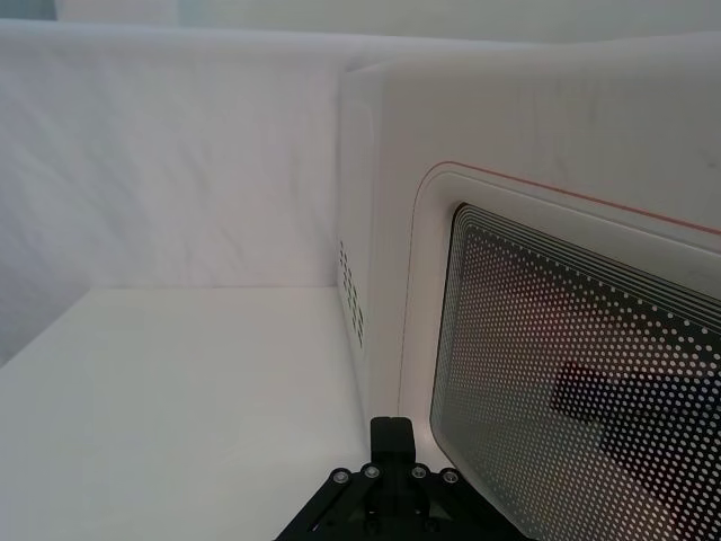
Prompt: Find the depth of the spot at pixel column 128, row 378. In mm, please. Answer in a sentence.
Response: The spot at pixel column 128, row 378 sits about 394 millimeters away.

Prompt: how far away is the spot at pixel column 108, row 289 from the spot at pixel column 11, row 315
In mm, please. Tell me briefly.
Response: About 133 millimeters.

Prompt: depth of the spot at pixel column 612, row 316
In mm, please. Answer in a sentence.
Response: The camera is 128 millimeters from the spot at pixel column 612, row 316.

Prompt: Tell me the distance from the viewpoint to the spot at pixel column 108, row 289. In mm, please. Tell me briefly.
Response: Looks like 550 millimeters.

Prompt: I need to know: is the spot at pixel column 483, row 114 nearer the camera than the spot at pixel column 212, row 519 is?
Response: yep

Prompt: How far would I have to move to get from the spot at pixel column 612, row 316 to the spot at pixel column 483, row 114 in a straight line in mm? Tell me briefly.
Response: About 79 millimeters apart.

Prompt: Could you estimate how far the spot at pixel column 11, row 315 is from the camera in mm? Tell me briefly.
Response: Roughly 559 millimeters.

